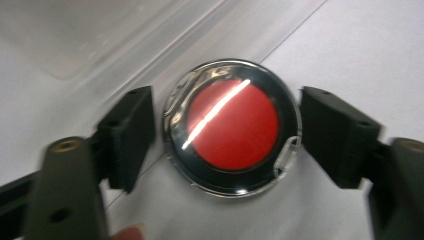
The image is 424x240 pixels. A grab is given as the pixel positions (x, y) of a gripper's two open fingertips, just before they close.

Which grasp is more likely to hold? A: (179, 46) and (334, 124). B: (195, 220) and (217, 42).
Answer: B

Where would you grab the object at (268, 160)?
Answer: [[154, 82], [310, 174]]

